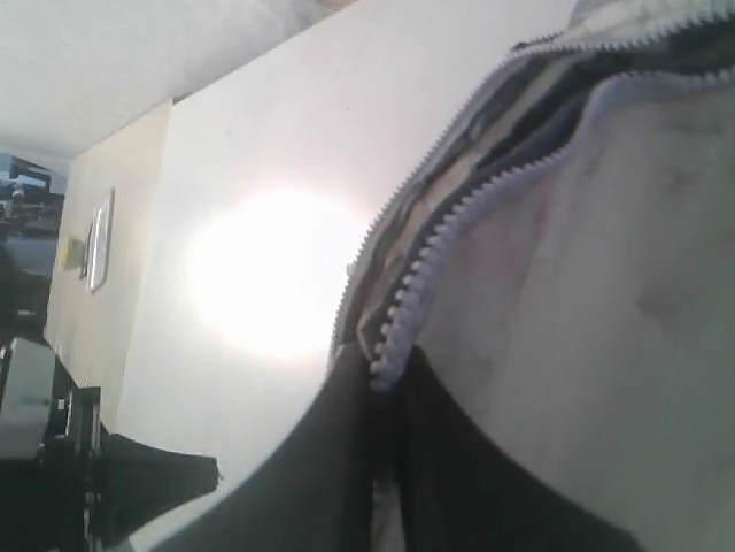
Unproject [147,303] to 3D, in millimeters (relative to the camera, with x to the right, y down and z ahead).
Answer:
(-388, 90, 1008)

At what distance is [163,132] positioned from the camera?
1.113m

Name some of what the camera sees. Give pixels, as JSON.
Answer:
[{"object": "zipper", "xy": [459, 220]}]

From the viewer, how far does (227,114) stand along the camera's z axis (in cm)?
83.1

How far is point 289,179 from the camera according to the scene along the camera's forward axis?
62.8 centimetres

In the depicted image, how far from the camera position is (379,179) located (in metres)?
0.487

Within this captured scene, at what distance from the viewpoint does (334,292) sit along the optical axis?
0.515 m

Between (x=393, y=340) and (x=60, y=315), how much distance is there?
1904mm

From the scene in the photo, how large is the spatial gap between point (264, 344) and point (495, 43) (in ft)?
1.252

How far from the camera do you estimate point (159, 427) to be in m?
0.838

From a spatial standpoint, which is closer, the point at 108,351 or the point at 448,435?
the point at 448,435

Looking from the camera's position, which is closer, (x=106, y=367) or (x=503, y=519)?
(x=503, y=519)

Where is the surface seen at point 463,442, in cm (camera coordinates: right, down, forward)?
(1.4, 2.7, 8.0)

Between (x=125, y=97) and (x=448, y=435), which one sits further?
(x=125, y=97)

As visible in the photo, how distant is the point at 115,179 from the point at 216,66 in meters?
0.651

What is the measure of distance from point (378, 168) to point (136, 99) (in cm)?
84.2

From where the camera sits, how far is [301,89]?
64.3 cm

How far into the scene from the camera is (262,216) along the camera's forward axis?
2.202ft
